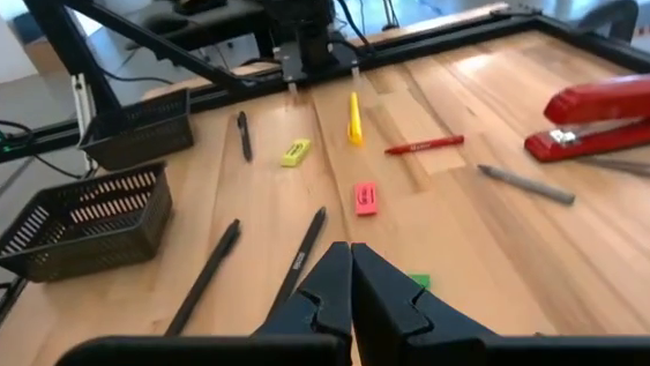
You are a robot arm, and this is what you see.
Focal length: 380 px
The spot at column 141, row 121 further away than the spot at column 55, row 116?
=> no
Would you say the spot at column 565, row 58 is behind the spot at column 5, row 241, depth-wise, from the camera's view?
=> yes
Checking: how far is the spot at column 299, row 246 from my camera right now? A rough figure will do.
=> 13 inches
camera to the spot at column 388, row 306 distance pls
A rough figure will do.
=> 3 inches
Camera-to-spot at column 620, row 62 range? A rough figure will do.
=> 19 inches
